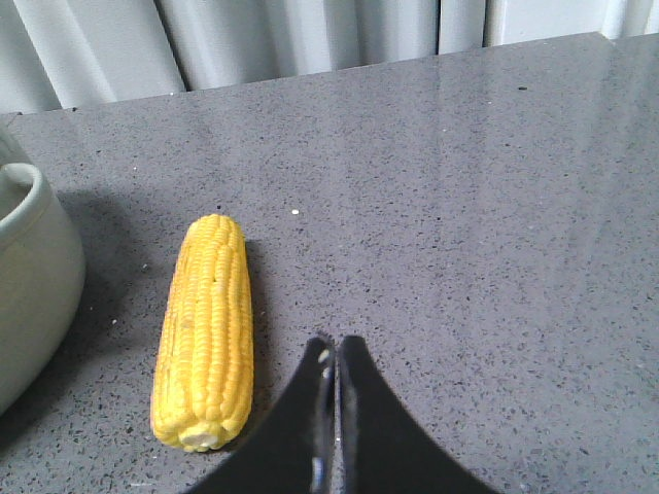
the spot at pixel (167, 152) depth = 0.501 meters
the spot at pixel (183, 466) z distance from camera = 0.262 meters
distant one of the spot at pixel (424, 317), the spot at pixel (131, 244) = the spot at pixel (131, 244)
